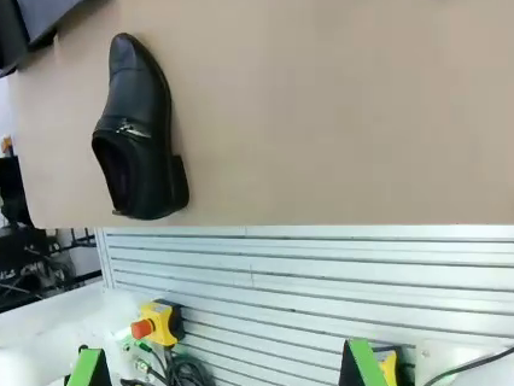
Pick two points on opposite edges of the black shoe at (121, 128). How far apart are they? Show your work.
Real span ~ 10.4 cm
Edges: (93, 134), (170, 120)
Span in the image = sqrt((170 - 93)**2 + (134 - 120)**2) = 78 px
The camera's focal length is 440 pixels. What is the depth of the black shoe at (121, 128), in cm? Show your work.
Distance from the camera = focal length * real span / span in the image = 440 * 10.4 / 78 = 58.7 cm
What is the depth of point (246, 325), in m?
0.780
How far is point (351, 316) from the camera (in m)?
0.612
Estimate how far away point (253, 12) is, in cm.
44.6
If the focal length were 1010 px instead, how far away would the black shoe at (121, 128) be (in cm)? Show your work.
Distance from the camera = focal length * real span / span in the image = 1010 * 10.4 / 78 = 134.7 cm
